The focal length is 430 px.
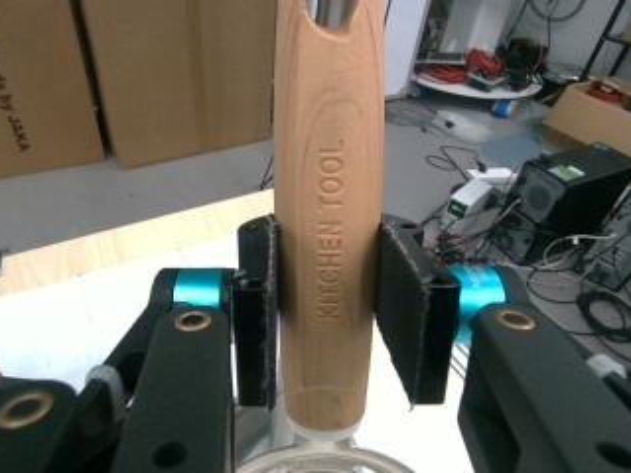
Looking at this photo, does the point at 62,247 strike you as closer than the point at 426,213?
Yes

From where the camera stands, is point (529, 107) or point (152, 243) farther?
point (529, 107)

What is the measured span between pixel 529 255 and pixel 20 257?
152.7 centimetres

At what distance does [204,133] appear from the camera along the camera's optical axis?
1900 mm

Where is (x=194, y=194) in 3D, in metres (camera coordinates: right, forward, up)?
(-0.496, 1.715, 0.173)

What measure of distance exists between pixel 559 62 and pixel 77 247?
311.7 centimetres

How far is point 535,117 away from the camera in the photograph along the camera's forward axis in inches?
104.18

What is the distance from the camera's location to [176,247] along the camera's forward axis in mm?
579

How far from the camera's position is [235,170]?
6.177 ft

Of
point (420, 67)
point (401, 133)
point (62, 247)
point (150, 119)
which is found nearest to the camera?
point (62, 247)

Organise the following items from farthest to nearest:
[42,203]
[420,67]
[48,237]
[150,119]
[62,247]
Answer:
[420,67]
[150,119]
[42,203]
[48,237]
[62,247]

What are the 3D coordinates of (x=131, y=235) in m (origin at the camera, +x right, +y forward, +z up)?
(-0.262, 0.589, 0.001)

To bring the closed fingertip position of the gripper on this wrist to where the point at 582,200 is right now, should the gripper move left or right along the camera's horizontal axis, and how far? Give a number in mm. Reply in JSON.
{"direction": "right", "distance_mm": 864}

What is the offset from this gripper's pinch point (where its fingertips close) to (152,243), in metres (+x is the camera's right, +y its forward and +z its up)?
(-0.227, 0.469, -0.003)

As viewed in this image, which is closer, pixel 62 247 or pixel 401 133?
pixel 62 247

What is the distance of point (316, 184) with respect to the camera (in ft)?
0.27

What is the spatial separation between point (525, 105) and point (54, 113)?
261.6 cm

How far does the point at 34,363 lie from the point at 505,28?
125.07 inches

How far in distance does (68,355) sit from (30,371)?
36 mm

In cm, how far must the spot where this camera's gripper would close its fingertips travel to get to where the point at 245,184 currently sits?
174.4

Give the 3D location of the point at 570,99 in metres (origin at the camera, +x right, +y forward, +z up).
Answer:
(1.282, 2.256, 0.692)

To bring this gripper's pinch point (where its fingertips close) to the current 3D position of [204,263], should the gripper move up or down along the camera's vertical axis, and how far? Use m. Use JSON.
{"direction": "down", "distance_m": 0.028}

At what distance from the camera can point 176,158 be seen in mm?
1897

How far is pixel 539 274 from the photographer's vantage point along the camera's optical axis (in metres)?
1.57

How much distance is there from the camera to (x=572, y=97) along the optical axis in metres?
2.25

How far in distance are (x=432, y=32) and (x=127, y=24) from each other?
6.121 ft

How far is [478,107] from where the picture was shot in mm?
2670
